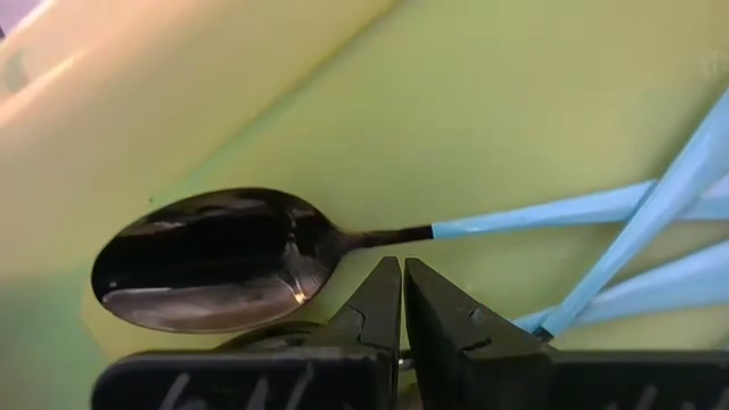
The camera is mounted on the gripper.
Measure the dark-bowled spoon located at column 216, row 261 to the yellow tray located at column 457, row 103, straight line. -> 8.6 cm
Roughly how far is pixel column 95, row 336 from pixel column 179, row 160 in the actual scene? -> 6.8 cm
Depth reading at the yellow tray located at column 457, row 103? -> 11.4 cm
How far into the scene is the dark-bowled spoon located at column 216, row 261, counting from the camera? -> 10.5 cm
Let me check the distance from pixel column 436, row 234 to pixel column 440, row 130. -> 3.2 cm
